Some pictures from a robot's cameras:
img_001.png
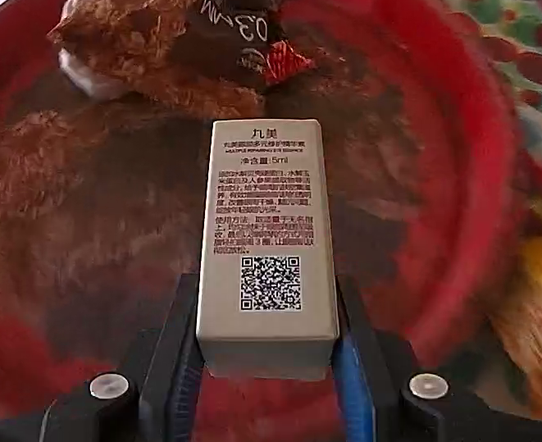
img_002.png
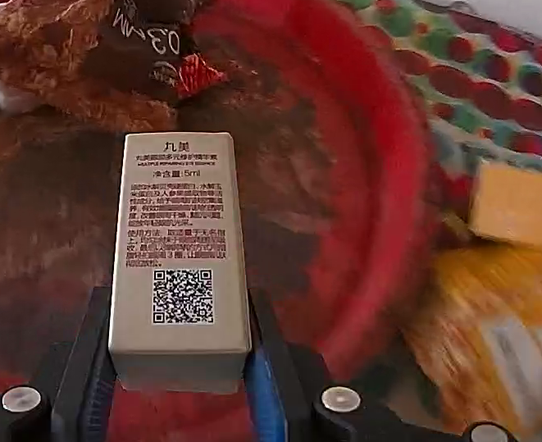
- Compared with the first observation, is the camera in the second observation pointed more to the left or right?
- right
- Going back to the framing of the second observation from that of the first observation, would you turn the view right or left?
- right
